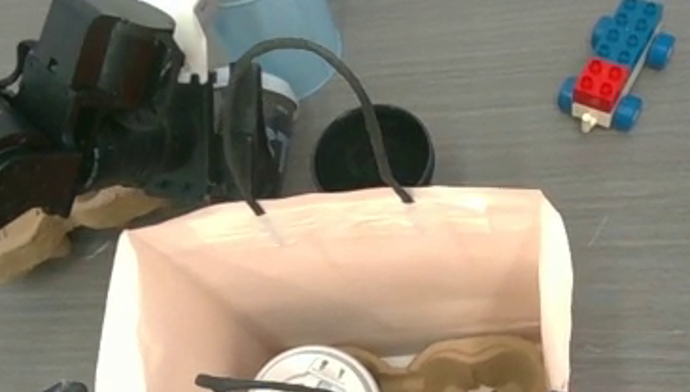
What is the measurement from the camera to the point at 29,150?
448mm

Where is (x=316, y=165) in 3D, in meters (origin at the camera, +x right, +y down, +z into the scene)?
(-0.021, -0.021, 0.608)

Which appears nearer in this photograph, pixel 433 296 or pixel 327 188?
pixel 433 296

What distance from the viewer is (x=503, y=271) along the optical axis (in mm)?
472

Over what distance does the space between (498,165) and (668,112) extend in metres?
0.141

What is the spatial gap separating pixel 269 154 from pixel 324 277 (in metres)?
0.168

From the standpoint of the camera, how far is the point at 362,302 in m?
0.525

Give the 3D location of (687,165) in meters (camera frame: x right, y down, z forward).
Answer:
(0.267, -0.022, 0.652)

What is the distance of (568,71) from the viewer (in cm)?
71.5

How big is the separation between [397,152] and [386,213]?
0.756 ft

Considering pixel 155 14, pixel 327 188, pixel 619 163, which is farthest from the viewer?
pixel 619 163

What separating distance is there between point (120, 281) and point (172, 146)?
15.5 cm

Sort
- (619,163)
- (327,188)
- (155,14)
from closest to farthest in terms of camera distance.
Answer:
1. (155,14)
2. (327,188)
3. (619,163)

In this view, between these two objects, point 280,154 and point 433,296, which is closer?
point 433,296

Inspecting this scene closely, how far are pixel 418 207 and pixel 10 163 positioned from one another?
21.9cm

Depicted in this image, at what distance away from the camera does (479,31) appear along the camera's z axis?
0.756m

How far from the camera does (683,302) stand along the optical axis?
1.979ft

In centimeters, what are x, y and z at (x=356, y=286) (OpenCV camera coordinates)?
(0.7, 5.7, 50.2)

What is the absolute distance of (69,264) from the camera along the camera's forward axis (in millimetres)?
745

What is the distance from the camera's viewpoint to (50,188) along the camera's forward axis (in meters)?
0.469

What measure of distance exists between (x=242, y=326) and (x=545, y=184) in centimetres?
28.4

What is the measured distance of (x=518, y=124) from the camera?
703 millimetres
